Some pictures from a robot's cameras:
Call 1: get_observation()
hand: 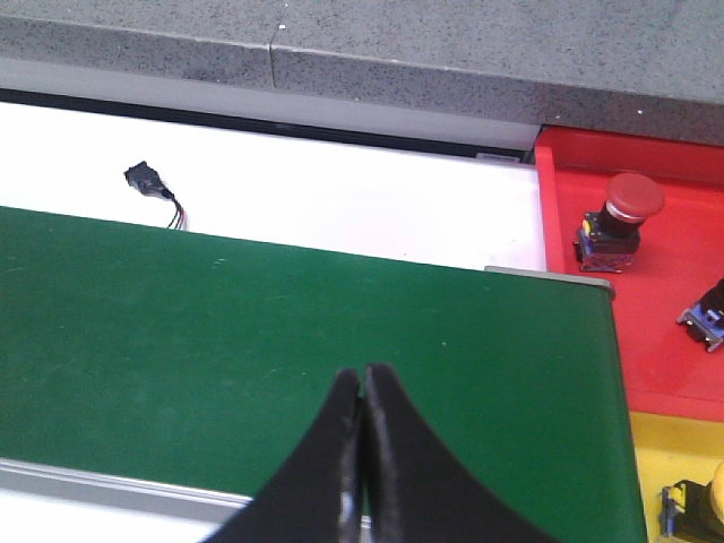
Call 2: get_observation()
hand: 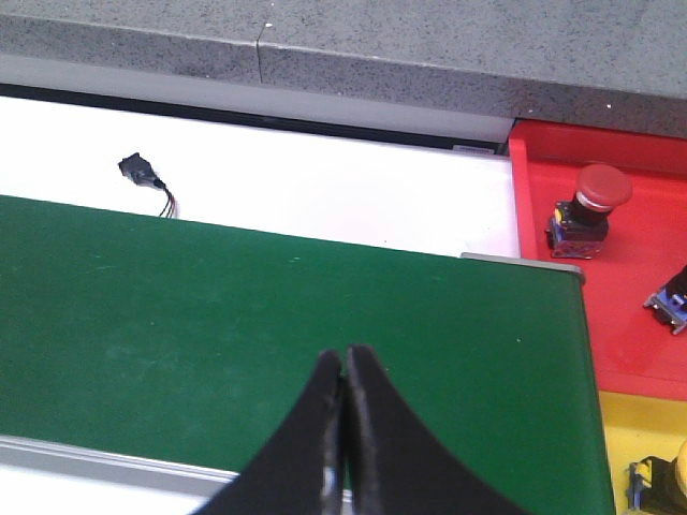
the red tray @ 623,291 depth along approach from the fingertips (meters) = 0.258
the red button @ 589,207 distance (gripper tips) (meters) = 0.309
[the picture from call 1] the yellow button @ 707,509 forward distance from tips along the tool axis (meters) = 0.115
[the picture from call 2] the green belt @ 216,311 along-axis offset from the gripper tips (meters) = 0.175
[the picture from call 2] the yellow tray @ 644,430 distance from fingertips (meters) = 0.296
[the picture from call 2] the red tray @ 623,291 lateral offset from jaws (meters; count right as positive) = 0.210
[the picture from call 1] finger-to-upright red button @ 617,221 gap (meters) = 0.312
